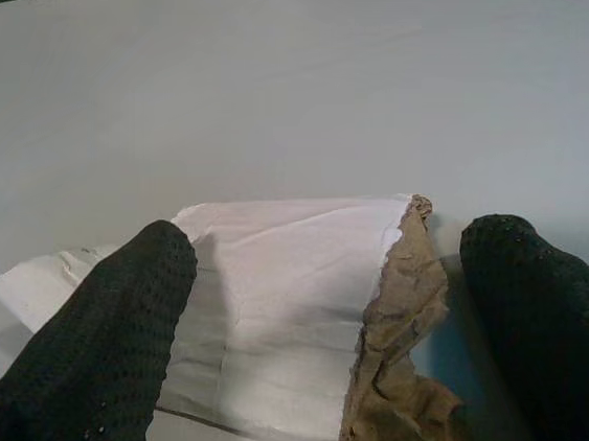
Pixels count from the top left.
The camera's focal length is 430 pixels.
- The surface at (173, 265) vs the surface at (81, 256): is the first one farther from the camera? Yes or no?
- No
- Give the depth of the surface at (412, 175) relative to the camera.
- 12.8 centimetres
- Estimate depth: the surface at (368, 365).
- 7.7 centimetres
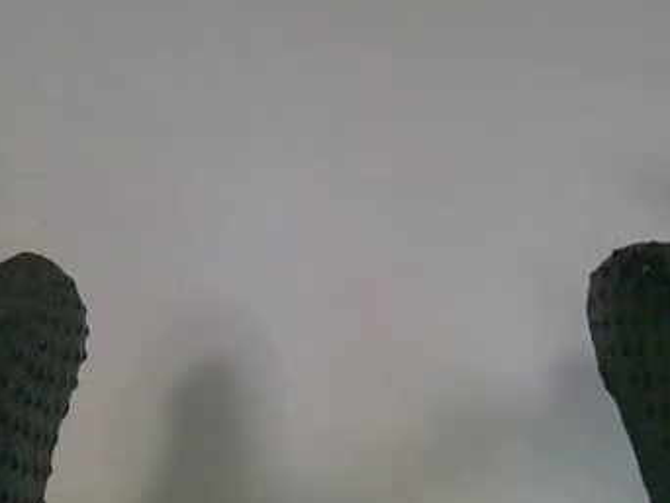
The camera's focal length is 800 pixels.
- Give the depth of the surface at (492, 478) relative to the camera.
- 15.8 centimetres
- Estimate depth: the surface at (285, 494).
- 15.3 centimetres
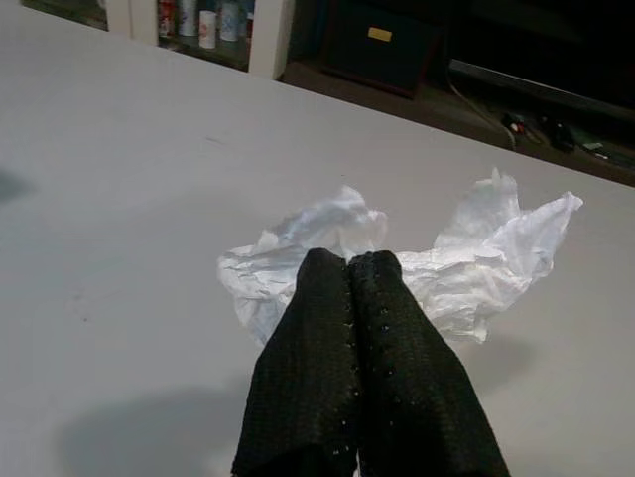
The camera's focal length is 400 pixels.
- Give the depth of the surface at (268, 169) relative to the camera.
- 36.0 centimetres
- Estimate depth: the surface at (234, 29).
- 100.5 centimetres
